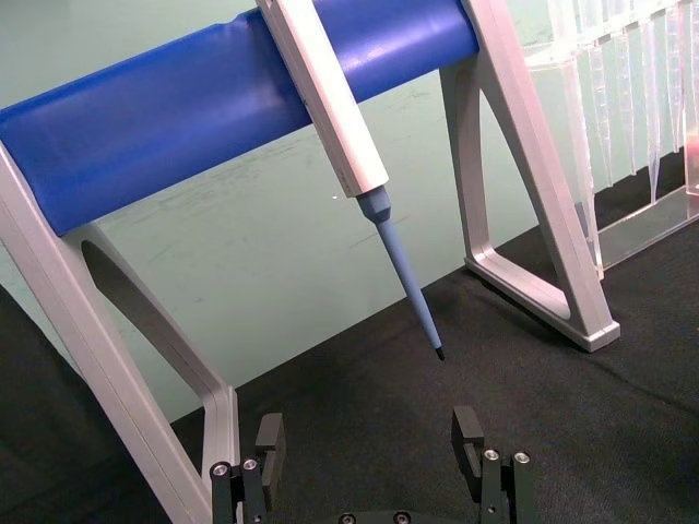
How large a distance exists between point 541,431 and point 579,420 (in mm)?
24

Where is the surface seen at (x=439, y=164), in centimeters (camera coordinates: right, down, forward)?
(15.4, -15.9, 75.0)

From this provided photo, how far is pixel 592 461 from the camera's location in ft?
0.80

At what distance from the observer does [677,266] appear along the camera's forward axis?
0.34 meters

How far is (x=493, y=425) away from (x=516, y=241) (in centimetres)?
22.7

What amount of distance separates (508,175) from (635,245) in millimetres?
440

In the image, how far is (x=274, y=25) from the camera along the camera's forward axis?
21.3cm

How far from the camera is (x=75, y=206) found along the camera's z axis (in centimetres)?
23.2

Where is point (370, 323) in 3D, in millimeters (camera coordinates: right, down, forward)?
(19, 67, 424)

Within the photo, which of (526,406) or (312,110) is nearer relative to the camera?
(312,110)

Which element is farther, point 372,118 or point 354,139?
point 372,118

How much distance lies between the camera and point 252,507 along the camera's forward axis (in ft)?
0.44

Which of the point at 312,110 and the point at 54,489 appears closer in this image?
the point at 312,110

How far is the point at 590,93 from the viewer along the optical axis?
0.72 meters

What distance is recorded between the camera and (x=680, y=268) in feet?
1.13

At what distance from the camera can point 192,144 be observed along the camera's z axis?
9.34 inches

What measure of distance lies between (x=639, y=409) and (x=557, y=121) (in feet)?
2.01

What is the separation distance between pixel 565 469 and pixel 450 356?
0.12m

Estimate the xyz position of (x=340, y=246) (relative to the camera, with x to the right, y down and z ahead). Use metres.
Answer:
(-0.019, -0.016, 0.733)

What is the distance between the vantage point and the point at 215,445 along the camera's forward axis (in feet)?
1.14

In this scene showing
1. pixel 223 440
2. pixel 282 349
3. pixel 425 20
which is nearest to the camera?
pixel 425 20

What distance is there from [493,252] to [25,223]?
369mm

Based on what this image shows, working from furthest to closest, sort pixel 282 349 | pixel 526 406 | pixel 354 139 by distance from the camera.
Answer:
pixel 282 349
pixel 526 406
pixel 354 139
